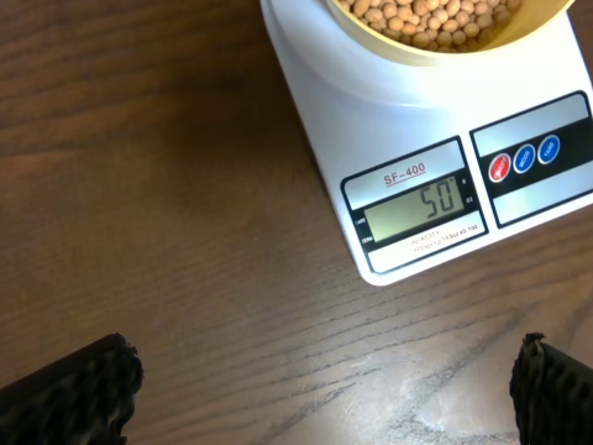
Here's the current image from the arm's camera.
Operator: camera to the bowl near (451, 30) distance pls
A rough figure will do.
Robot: 17cm
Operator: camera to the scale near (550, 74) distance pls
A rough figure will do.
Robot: 20cm
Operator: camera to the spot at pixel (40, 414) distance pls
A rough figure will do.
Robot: 7cm
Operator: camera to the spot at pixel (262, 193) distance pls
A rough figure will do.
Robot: 23cm
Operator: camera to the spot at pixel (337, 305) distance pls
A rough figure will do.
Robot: 23cm
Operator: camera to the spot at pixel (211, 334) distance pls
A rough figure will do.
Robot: 23cm
